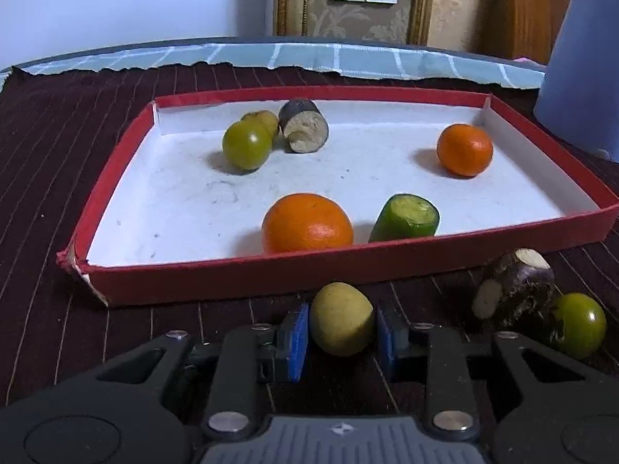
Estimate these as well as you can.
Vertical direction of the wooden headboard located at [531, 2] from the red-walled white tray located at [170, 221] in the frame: up
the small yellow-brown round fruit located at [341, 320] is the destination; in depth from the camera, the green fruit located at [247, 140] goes closer
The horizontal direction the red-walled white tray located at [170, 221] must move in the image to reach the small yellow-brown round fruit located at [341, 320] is right.
